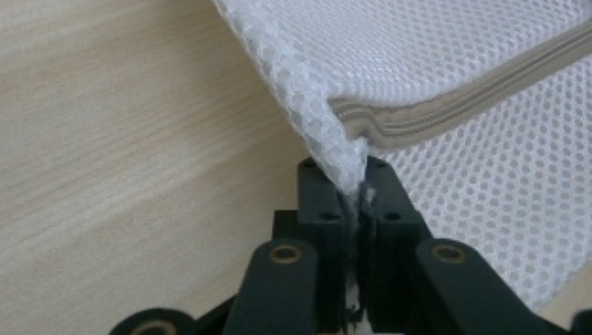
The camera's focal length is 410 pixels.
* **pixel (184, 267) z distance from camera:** 11.2 cm
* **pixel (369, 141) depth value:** 11.3 cm
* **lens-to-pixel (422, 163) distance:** 12.1 cm
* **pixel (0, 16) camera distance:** 12.1 cm
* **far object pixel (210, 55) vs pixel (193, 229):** pixel (210, 55)
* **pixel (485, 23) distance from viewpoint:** 16.1 cm
